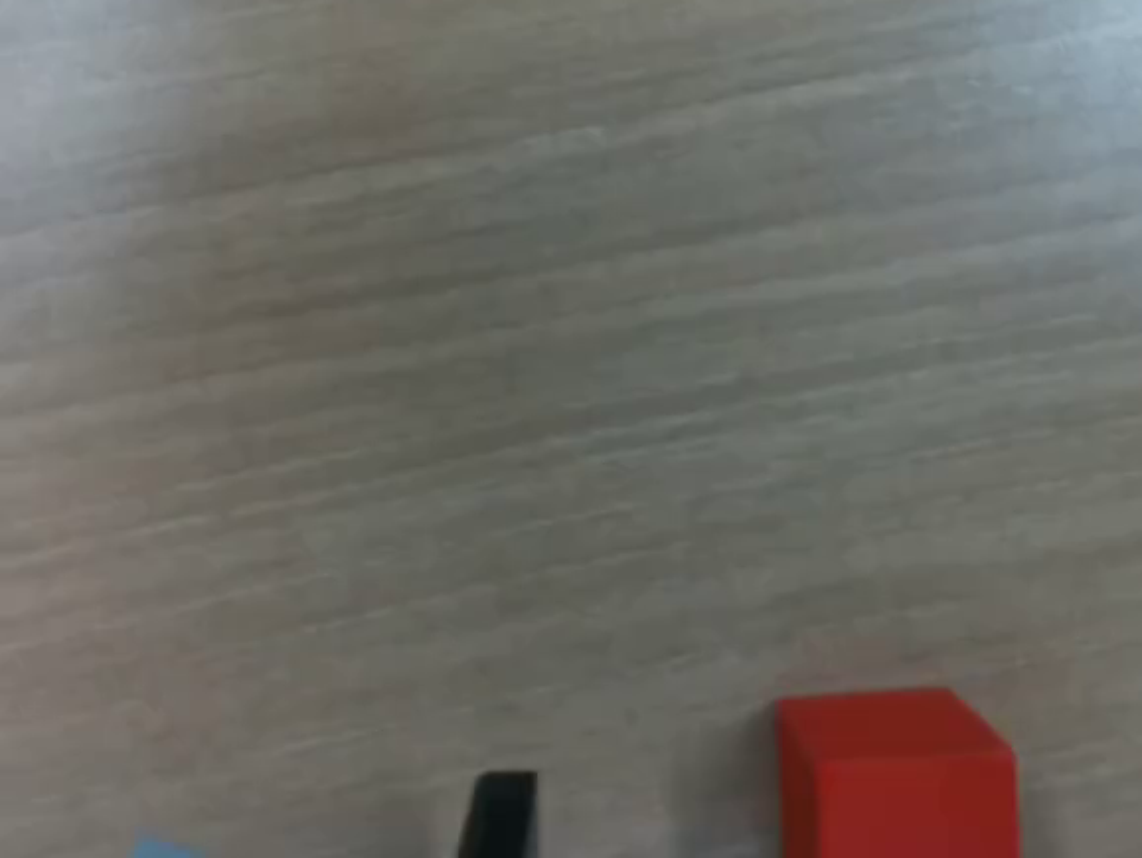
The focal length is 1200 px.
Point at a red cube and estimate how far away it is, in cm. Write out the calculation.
Position in the image: (897, 773)
Endpoints: (781, 772), (1016, 772)
Size in the image = 1016 - 781 = 235 px
Physical size ~ 3.2 cm
Depth = focal length * physical size / size in the image = 1200 * 3.2 / 235 = 16.3 cm
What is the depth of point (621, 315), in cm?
16.9
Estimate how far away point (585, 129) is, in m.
0.168
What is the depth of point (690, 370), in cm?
17.0
